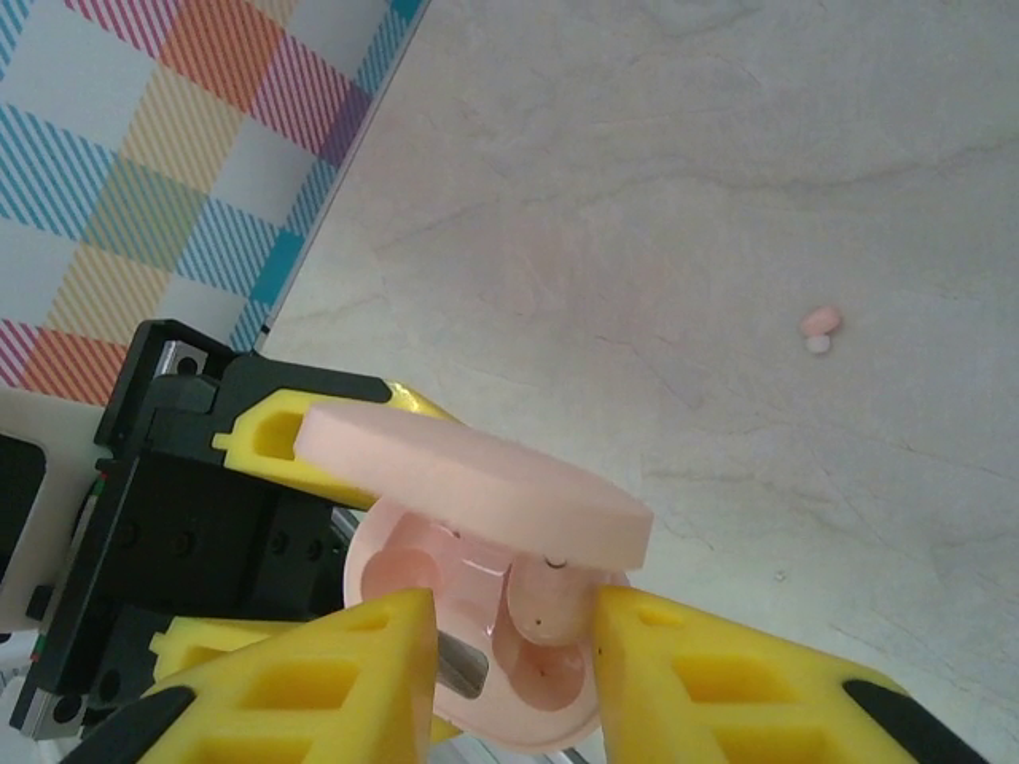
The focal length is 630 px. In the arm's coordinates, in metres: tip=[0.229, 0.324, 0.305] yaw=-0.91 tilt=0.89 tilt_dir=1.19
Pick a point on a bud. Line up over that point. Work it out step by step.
Bud: pixel (550, 602)
Where the gripper would land: (533, 616)
Gap right in the image ≈ 0.004 m
Gap up in the image ≈ 0.002 m
Image right, in the arm's axes = (cos(yaw), sin(yaw)) = (cos(-0.91), sin(-0.91)) = (0.614, -0.790)
Image up, in the arm's axes = (-sin(yaw), cos(yaw)) = (0.790, 0.614)
Move = gap right · image right + gap up · image up = 0.004 · (0.614, -0.790) + 0.002 · (0.790, 0.614) = (0.004, -0.002) m
Target = tip + move = (0.229, 0.324) + (0.004, -0.002) = (0.233, 0.322) m
Distance to move = √(0.004² + (-0.002)²) = 0.004 m
Lined up before the move (within 0.02 m)? 0.004 < 0.02, so yes
